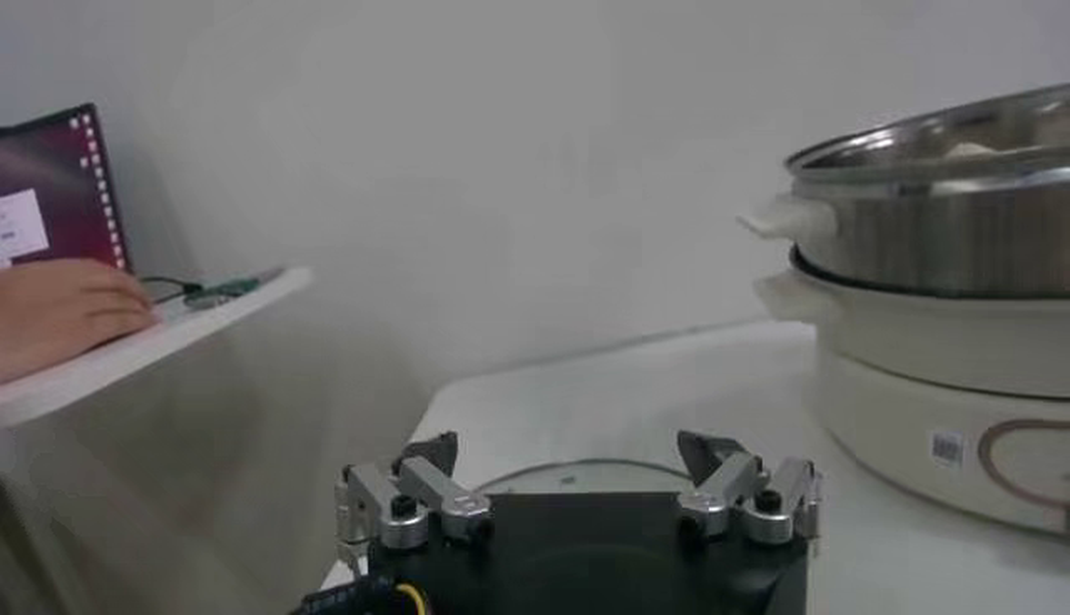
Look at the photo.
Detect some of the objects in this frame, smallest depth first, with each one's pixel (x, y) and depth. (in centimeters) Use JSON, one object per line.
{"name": "white electric steamer pot", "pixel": [930, 256], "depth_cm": 28.8}
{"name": "laptop", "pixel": [57, 196], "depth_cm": 71.0}

